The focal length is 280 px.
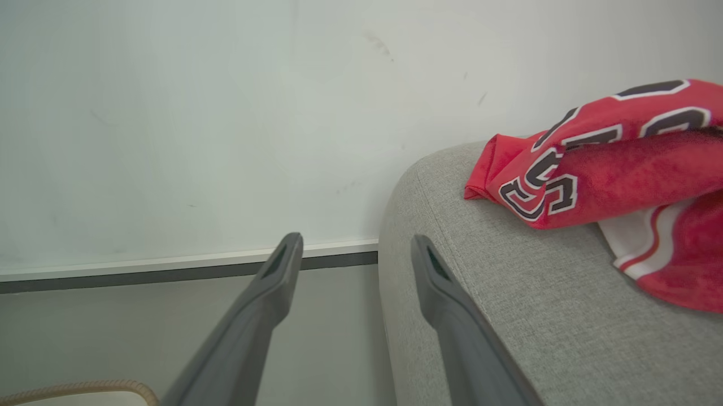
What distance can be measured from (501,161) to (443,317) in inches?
7.09

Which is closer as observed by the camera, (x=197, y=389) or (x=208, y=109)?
(x=197, y=389)

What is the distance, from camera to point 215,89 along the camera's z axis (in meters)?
0.387

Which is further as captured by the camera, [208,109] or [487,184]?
[208,109]

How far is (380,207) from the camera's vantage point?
538 mm

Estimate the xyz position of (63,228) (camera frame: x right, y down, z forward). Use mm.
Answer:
(-575, 7, 507)

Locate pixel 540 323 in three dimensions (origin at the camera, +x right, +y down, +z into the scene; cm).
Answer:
(10.0, 5.5, 14.8)

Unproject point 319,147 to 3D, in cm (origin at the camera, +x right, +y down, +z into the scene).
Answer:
(-6.8, -12.8, 45.3)

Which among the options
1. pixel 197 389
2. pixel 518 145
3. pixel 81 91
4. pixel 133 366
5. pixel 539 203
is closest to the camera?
pixel 197 389

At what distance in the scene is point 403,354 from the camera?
0.236m

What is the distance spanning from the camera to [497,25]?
363 mm

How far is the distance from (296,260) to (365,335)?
0.455 meters

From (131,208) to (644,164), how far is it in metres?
0.671

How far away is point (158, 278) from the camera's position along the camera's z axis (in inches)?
23.94

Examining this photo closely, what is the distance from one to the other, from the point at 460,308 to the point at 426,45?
16.06 inches

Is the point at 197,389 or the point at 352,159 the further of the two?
the point at 352,159

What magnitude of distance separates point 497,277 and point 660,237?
3.39 inches

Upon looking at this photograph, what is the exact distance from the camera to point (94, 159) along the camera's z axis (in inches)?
16.99

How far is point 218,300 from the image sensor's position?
576 millimetres

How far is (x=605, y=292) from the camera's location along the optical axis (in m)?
0.146

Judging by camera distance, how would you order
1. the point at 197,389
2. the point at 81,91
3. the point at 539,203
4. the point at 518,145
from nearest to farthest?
1. the point at 197,389
2. the point at 539,203
3. the point at 518,145
4. the point at 81,91

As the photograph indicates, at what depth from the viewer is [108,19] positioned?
32.4 centimetres

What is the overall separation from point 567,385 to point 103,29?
0.575 metres
